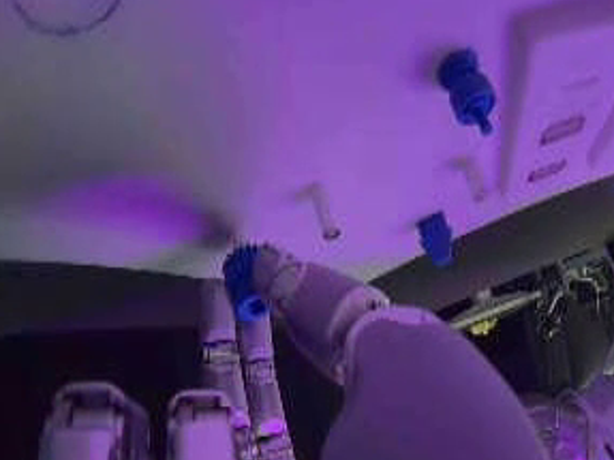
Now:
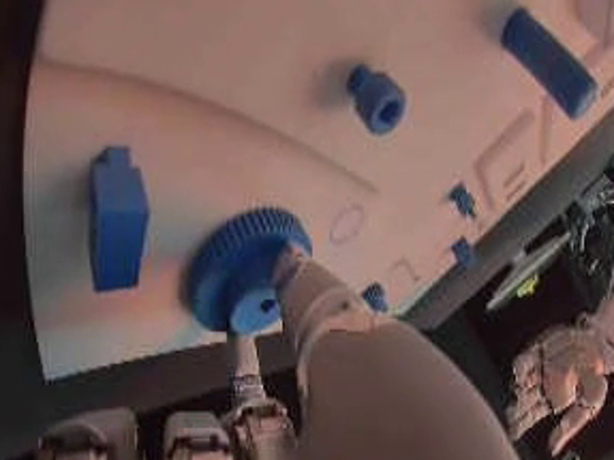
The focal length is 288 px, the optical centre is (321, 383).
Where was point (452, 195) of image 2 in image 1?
[446, 73]
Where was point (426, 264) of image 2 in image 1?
[370, 230]
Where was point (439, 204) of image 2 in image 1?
[412, 80]
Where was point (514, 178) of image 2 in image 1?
[557, 141]
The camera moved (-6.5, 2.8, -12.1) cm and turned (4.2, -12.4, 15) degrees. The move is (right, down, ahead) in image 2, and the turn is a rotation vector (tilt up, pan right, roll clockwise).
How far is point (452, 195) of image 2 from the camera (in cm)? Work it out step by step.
Same point in image 1: (446, 73)
Lens distortion: too large to triangulate
Depth by eye ≈ 18.6 cm
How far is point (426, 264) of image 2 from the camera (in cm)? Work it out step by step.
Same point in image 1: (370, 230)
Lens distortion: too large to triangulate
Depth by eye ≈ 28.7 cm
